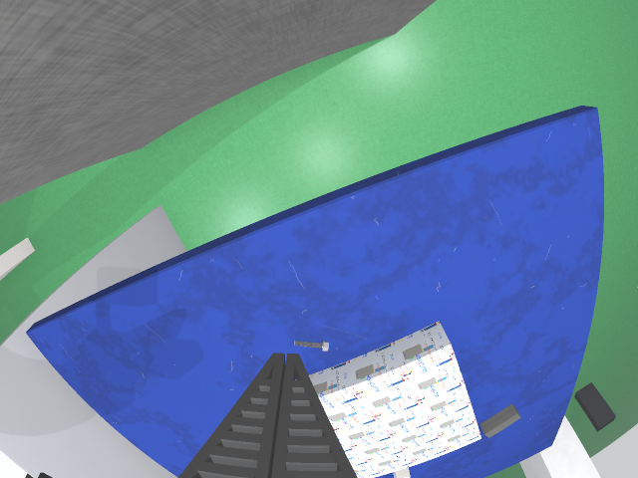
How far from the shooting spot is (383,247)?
0.909ft

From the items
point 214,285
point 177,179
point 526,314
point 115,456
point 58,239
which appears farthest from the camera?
point 58,239

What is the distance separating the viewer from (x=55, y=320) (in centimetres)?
31.5

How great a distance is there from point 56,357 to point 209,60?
509mm

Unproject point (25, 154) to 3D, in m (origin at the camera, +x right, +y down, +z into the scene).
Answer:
(-0.372, -0.107, 0.264)

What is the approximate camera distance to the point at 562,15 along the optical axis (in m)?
0.666

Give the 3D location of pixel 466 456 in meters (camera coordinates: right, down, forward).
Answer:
(0.288, 0.427, 0.466)

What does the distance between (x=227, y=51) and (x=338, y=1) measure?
0.167 meters

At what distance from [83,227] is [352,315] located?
3.748 ft

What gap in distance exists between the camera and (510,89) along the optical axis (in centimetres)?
79.7

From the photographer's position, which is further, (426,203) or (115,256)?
(115,256)

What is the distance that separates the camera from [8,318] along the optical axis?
46.03 inches

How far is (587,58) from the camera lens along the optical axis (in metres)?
0.720

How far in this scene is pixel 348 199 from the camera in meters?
0.259

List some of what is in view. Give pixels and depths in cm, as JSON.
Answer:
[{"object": "box", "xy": [399, 403], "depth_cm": 31.3}, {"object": "cube", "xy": [402, 473], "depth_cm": 44.6}, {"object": "bolt", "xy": [313, 345], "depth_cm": 31.4}, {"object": "block", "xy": [500, 420], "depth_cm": 38.9}]

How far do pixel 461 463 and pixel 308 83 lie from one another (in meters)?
1.002

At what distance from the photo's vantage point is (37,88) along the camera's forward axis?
162 mm

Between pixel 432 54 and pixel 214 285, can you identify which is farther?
pixel 432 54
